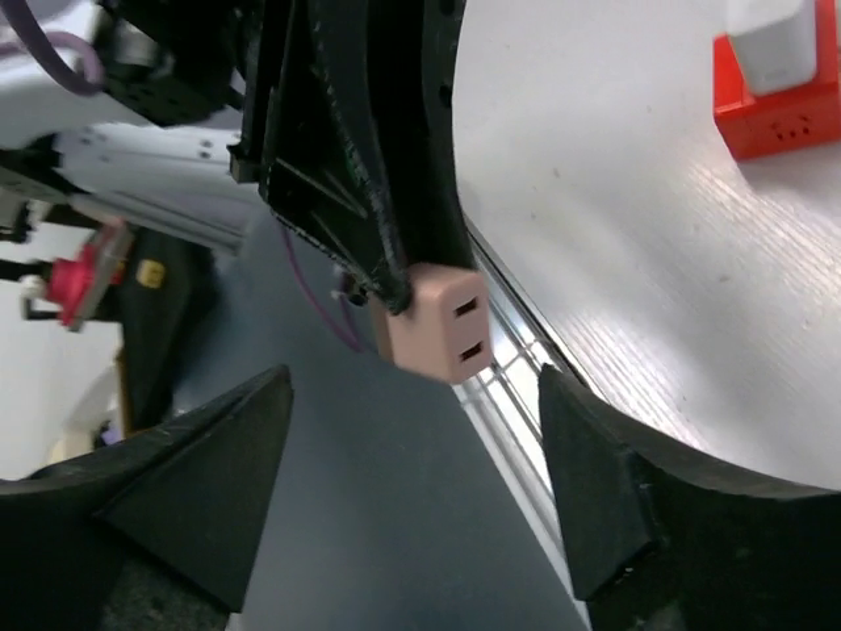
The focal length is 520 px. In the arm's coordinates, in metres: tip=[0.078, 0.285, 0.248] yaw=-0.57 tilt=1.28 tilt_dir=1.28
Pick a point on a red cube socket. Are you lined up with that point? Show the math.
Red cube socket: pixel (793, 118)
Where the gripper would land if lowered vertically: (685, 427)
Offset right in the picture ≈ 0.089 m
Offset up in the picture ≈ 0.162 m
Picture right, in the arm's axes = (cos(yaw), sin(yaw)) = (cos(-0.57), sin(-0.57)) = (0.842, -0.540)
Picture up, in the arm's axes = (-sin(yaw), cos(yaw)) = (0.540, 0.842)
Move = offset right × picture right + offset up × picture up = 0.089 × (0.842, -0.540) + 0.162 × (0.540, 0.842) = (0.162, 0.088) m
New position = tip + move = (0.078, 0.285) + (0.162, 0.088) = (0.240, 0.373) m
Distance to move = √(0.162² + 0.088²) = 0.184 m
Lined up (within 0.02 m)? 0.184 ≥ 0.02, so no
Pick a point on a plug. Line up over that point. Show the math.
Plug: pixel (772, 33)
Where the gripper would land if lowered vertically: (685, 427)
Offset right in the picture ≈ 0.092 m
Offset up in the picture ≈ 0.169 m
Picture right, in the arm's axes = (cos(yaw), sin(yaw)) = (cos(-0.57), sin(-0.57)) = (0.842, -0.540)
Picture up, in the arm's axes = (-sin(yaw), cos(yaw)) = (0.540, 0.842)
Move = offset right × picture right + offset up × picture up = 0.092 × (0.842, -0.540) + 0.169 × (0.540, 0.842) = (0.169, 0.093) m
New position = tip + move = (0.078, 0.285) + (0.169, 0.093) = (0.247, 0.378) m
Distance to move = √(0.169² + 0.093²) = 0.193 m
Lined up before the move (within 0.02 m)? 0.193 ≥ 0.02, so no
